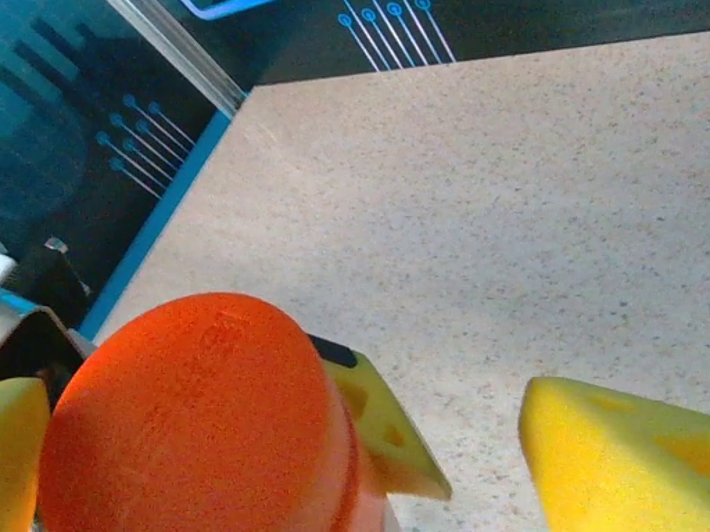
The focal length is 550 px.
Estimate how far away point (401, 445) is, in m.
0.135
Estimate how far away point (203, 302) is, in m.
0.100
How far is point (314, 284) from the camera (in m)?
0.554
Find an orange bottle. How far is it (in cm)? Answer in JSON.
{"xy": [204, 421], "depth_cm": 8.2}
